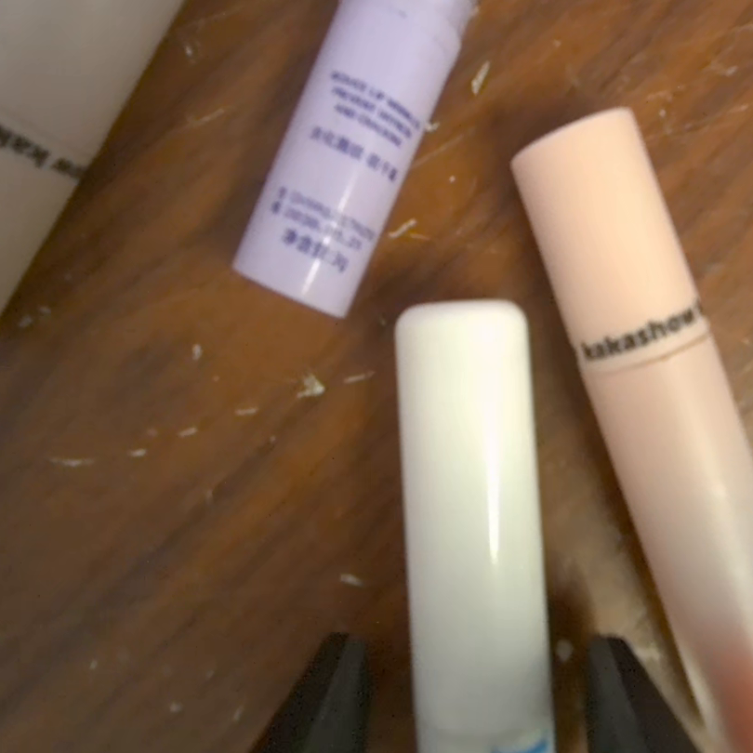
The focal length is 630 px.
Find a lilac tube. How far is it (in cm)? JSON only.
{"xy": [389, 46], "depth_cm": 8.3}
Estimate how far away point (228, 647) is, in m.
0.10
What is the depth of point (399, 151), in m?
0.09
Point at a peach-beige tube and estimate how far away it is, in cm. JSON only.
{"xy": [619, 274], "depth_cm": 8.5}
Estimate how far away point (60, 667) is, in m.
0.10
